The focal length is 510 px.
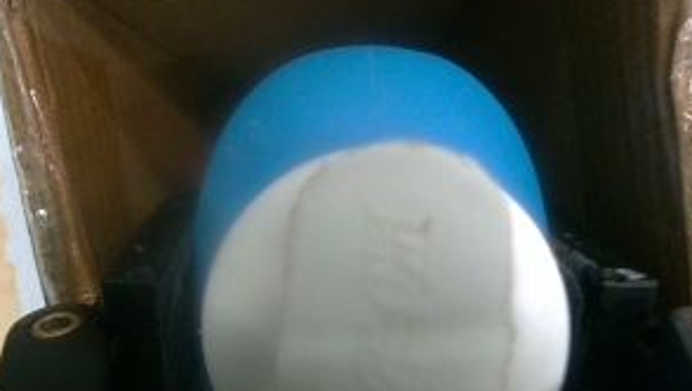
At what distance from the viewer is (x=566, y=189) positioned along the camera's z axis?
9.8 cm

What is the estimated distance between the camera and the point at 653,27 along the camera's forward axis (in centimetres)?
8.1

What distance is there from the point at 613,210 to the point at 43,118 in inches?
3.65

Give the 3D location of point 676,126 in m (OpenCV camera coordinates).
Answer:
(0.048, -0.010, 0.080)

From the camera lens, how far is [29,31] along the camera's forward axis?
0.078m

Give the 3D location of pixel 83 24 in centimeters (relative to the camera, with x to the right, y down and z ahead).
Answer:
(-5.2, -3.4, 9.7)

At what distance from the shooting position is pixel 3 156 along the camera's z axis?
25.3 cm

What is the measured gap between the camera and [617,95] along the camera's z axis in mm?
93

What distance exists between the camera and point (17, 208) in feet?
0.819

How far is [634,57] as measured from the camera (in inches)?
3.40

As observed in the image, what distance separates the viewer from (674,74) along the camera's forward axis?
2.92 inches

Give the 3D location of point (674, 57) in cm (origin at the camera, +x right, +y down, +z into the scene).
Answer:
(4.6, -1.9, 7.6)

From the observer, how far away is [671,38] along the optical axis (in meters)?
0.078

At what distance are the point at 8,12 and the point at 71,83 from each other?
1.7cm

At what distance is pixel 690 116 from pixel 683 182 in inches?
0.61
